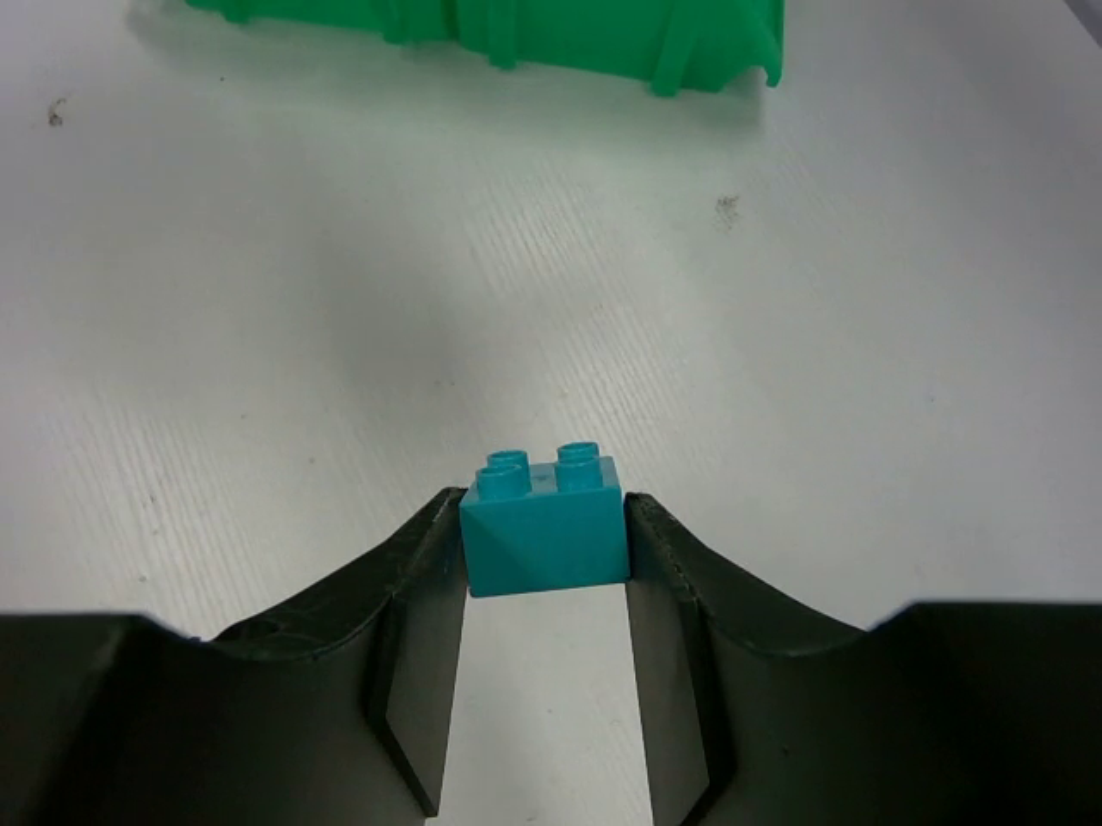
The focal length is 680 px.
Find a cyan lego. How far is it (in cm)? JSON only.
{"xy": [541, 523], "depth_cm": 12.9}
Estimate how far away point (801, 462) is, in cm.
32.5
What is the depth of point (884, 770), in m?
0.039
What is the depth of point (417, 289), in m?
0.336
